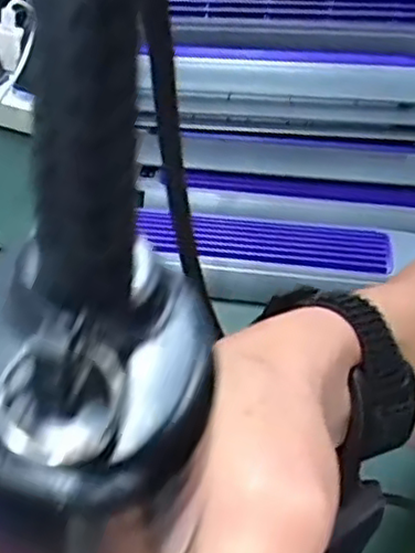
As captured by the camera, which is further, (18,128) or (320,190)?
(18,128)

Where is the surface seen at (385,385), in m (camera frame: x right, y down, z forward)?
(0.056, 0.035, 0.230)

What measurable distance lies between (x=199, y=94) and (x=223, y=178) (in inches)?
2.86

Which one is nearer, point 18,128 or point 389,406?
point 389,406

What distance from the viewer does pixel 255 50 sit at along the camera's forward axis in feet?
1.931

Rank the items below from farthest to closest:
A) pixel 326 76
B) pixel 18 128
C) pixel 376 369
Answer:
pixel 18 128
pixel 326 76
pixel 376 369

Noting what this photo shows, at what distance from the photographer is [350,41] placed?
59.0 centimetres

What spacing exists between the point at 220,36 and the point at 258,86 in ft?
0.187

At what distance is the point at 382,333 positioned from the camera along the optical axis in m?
0.235

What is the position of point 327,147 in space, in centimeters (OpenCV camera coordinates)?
(10.0, -10.9, 61.2)

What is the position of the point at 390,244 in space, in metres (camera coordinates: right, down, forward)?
(0.138, -0.024, 0.559)

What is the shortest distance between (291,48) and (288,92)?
40 mm

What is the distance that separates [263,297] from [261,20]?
0.232m

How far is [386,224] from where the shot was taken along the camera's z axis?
0.601 m

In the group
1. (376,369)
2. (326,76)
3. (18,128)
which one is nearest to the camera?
(376,369)

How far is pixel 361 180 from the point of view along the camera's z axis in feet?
1.963

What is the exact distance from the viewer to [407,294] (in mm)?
290

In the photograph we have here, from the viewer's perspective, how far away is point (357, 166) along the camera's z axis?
0.600m

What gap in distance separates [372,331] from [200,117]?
0.408 m

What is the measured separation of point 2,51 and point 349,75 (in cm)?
35.9

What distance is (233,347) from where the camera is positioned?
0.599 feet

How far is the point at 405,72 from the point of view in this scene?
56.6 cm
